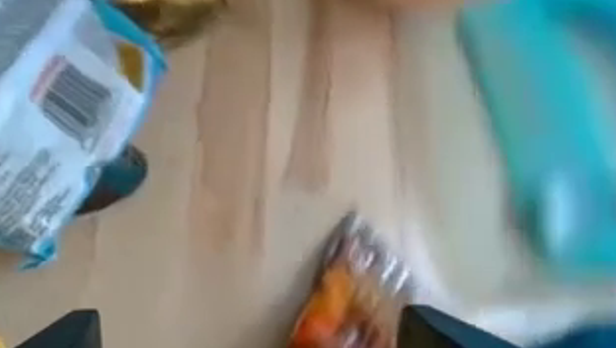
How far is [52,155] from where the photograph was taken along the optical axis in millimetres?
218

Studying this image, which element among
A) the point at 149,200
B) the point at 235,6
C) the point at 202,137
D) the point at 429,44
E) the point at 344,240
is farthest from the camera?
the point at 429,44

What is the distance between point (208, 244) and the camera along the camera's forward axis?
0.303 m

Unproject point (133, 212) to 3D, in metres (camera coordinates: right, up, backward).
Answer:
(-0.079, -0.017, -0.284)

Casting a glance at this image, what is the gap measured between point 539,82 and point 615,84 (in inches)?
5.98

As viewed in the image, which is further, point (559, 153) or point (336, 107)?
point (559, 153)

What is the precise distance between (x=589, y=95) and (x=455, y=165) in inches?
8.92

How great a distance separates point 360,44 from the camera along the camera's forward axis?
44.4 centimetres

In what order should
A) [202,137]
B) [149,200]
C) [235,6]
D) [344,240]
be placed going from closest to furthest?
[149,200], [202,137], [344,240], [235,6]

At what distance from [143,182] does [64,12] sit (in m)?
0.085

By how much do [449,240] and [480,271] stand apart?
0.098ft

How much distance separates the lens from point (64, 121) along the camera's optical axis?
22.6cm

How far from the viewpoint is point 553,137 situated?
0.502m

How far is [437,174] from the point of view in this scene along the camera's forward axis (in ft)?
1.429

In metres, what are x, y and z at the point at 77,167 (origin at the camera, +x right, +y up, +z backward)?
(-0.083, 0.003, -0.225)

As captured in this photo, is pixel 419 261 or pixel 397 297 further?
pixel 419 261

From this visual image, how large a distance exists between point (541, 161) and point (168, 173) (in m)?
0.286

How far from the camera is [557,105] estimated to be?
0.528 m

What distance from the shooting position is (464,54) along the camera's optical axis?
1.706ft

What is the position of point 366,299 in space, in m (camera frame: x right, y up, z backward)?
(0.029, -0.065, -0.336)

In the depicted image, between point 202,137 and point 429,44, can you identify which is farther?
point 429,44

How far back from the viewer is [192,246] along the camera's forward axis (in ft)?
0.974
